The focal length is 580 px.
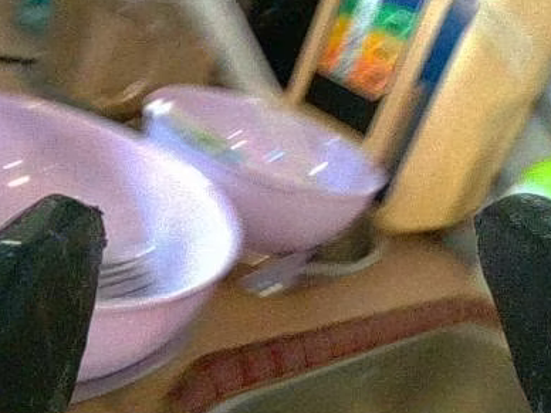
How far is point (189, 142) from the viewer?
0.27m

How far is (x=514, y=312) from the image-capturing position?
91 millimetres

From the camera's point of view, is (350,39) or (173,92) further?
(350,39)

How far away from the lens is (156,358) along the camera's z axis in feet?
0.60

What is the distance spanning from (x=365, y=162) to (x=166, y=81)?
16.7cm

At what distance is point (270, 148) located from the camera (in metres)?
0.37

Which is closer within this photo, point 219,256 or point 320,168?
point 219,256

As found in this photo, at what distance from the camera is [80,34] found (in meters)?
0.40

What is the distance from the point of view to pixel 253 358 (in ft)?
0.84

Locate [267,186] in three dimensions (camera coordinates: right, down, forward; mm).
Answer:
(-4, -10, 273)

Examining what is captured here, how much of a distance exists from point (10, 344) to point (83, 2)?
15.08 inches

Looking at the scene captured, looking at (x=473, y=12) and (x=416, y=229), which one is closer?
(x=473, y=12)

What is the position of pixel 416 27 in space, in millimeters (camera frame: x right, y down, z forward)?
(90, -115, 366)

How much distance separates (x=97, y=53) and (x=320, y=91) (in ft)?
0.53

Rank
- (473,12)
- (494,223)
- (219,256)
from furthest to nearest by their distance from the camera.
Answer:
(473,12) → (219,256) → (494,223)

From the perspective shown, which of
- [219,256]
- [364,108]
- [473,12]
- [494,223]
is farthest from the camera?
[364,108]

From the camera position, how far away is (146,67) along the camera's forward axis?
1.329ft

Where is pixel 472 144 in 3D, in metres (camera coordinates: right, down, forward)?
(0.135, -0.043, 0.397)

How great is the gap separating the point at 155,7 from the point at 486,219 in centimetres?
34.0

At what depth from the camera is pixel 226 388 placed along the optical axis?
23.7 centimetres

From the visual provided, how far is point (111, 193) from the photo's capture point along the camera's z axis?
0.788 ft

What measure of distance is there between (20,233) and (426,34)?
13.11 inches

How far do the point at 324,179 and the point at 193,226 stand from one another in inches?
5.84
